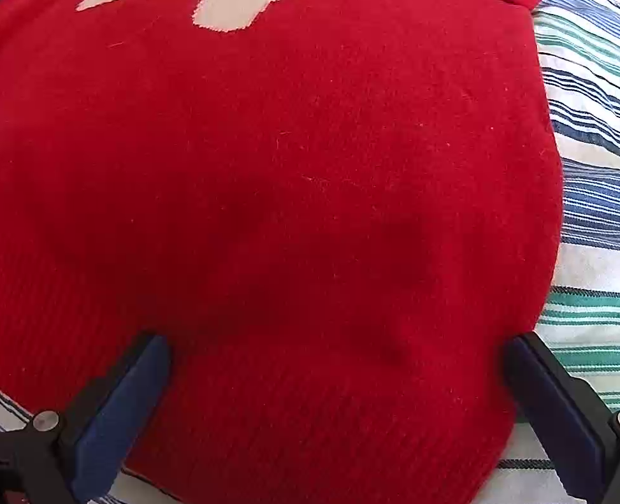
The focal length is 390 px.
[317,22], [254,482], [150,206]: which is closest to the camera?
[254,482]

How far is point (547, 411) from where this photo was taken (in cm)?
7.1

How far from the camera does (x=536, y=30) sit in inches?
6.46

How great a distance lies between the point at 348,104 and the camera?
4.63 inches

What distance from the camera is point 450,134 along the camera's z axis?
114 millimetres

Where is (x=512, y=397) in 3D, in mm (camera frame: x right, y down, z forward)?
(50, 38, 85)

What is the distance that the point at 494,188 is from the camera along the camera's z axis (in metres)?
0.104

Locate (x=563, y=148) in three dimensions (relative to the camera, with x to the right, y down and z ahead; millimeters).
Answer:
(97, -38, 124)

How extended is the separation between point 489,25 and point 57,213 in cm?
19.8

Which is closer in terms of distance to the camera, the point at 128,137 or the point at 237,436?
the point at 237,436

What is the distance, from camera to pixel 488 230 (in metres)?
0.097

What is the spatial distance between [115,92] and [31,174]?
41 millimetres

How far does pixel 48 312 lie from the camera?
0.295 ft

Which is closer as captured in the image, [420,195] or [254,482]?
[254,482]

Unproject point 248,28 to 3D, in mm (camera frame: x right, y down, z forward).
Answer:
(-26, -87, 135)

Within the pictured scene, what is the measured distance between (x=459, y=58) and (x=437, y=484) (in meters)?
0.148

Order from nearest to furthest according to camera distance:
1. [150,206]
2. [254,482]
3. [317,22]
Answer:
[254,482] → [150,206] → [317,22]

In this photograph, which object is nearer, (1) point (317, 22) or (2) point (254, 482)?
(2) point (254, 482)

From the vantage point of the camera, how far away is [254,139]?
0.109 meters

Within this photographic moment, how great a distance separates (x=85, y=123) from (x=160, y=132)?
31mm

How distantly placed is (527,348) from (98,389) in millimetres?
100

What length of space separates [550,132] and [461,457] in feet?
0.367

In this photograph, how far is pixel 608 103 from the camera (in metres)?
0.143
